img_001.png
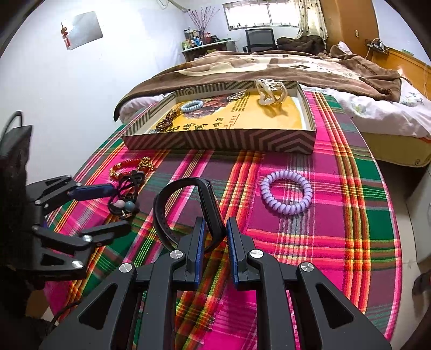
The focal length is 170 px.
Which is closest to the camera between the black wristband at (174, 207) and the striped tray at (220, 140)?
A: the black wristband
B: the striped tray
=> A
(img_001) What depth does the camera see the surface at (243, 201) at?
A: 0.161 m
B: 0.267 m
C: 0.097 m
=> A
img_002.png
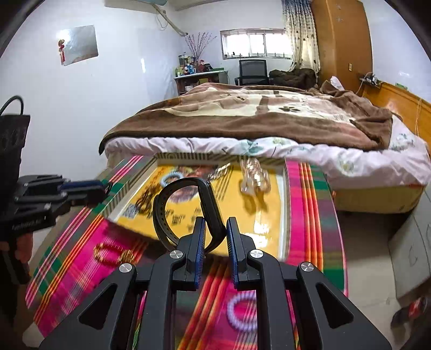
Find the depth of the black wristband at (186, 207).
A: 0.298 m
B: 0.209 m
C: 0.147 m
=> A
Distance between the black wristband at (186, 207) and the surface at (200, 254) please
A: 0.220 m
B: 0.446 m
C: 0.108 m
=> A
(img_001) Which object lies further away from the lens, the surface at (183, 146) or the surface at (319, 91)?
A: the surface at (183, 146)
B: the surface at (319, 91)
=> B
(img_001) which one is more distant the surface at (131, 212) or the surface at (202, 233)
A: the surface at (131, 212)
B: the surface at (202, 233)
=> A
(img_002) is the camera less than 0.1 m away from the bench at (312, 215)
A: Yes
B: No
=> B
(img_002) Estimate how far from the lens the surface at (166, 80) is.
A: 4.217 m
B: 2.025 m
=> B
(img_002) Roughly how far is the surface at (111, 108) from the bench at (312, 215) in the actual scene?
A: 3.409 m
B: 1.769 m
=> B
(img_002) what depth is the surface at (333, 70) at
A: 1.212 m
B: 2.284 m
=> A
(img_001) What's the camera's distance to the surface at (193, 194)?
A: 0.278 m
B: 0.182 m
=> B
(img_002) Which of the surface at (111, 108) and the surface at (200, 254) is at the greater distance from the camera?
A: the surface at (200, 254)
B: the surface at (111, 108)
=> B
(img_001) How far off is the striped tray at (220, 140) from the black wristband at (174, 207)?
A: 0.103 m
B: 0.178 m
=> A
